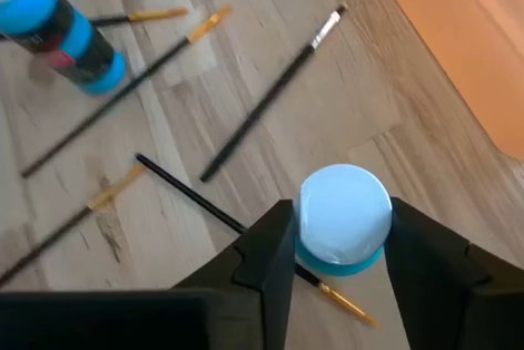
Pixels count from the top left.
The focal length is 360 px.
Q: Would the white cap near 342,203 go between two walls 4 centimeters apart? Reply YES or NO.
A: YES
